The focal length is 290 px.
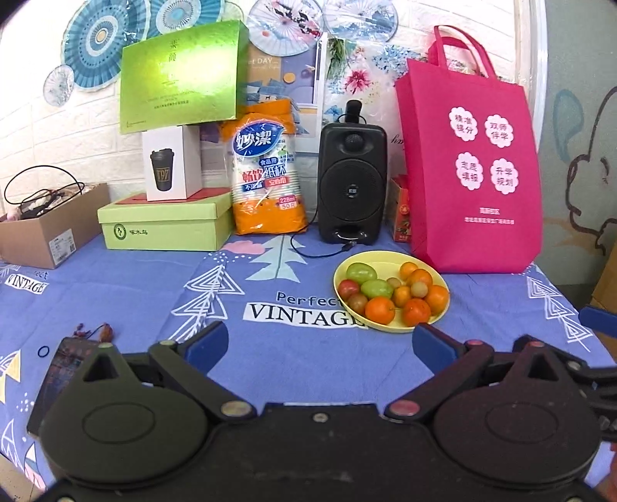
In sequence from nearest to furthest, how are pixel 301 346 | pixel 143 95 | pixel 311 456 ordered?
pixel 311 456 < pixel 301 346 < pixel 143 95

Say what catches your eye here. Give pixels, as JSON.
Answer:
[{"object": "teal cartoon mural", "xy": [578, 161]}]

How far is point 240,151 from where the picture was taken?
1.727 feet

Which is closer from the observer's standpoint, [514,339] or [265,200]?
[514,339]

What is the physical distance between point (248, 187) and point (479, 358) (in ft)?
1.761

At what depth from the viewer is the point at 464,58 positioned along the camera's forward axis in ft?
1.622

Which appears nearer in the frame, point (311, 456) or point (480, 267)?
point (311, 456)

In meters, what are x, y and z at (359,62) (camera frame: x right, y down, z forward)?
(0.088, -0.412, 0.511)

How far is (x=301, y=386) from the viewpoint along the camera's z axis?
29.5 centimetres

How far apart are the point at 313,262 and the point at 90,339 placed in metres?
0.393

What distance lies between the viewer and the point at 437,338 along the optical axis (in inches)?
4.24

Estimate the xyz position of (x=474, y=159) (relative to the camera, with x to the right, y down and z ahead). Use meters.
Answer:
(0.301, -0.184, 0.478)

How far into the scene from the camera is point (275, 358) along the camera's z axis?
12.87 inches

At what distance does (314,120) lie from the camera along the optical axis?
22.73 inches

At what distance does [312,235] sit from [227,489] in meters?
0.575

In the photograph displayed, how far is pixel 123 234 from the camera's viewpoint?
502 millimetres

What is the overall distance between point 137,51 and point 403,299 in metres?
0.711

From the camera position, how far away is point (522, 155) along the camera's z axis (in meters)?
0.470
